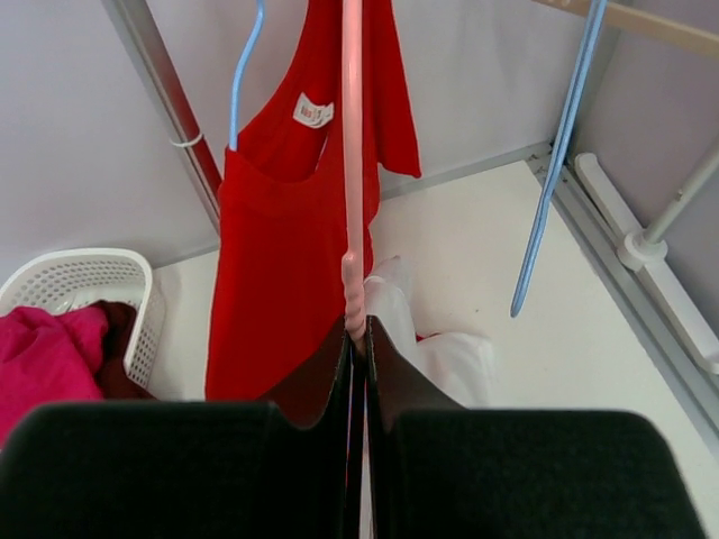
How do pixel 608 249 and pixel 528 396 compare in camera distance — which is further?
pixel 608 249

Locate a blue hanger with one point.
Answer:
[556,168]

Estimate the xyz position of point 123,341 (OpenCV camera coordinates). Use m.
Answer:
(-0.311, 0.090, 0.562)

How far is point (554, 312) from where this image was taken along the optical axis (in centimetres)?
58.8

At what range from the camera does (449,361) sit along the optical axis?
572 millimetres

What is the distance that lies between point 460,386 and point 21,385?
1.631 feet

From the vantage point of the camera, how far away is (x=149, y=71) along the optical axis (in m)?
0.238

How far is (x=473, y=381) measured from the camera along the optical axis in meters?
0.554

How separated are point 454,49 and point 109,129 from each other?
431 mm

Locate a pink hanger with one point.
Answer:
[354,168]

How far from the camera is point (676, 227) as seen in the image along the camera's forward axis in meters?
0.569

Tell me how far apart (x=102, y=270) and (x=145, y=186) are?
16.1 centimetres

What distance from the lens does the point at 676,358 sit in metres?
0.552

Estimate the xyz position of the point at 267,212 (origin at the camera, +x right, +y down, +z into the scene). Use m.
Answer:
(-0.057, -0.035, 0.260)

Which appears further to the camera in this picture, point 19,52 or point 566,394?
point 566,394

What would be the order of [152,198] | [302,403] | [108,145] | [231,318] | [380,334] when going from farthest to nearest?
[152,198]
[108,145]
[231,318]
[380,334]
[302,403]

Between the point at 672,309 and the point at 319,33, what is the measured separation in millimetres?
549

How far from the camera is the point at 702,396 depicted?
526 millimetres

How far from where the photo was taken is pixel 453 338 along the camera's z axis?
58.4 cm
